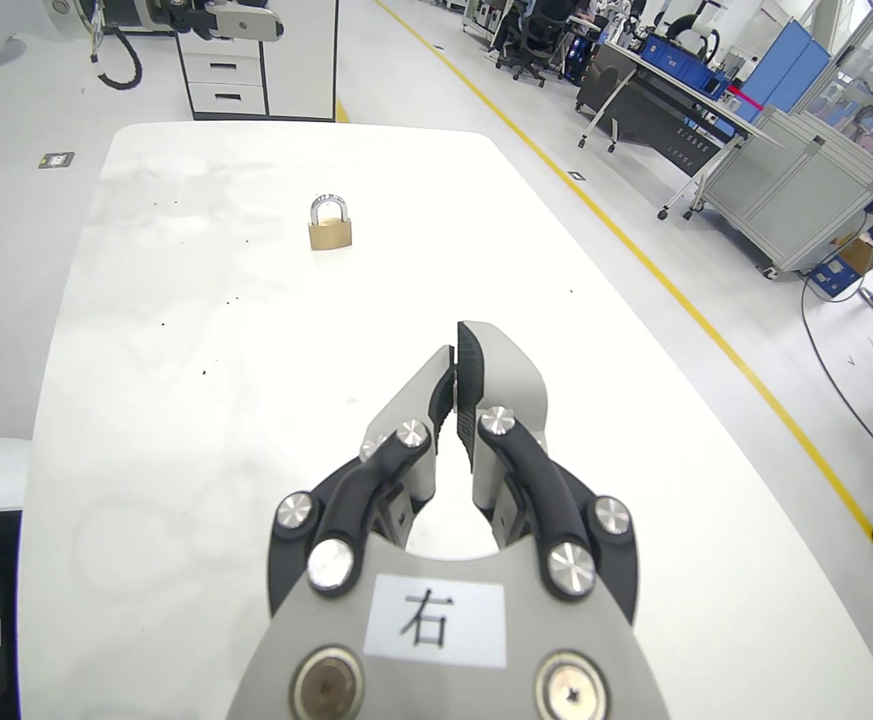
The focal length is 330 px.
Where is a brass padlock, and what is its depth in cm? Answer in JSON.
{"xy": [329, 233], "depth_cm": 35.4}
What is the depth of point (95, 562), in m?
0.177
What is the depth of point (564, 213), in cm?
202.2
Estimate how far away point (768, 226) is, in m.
2.063
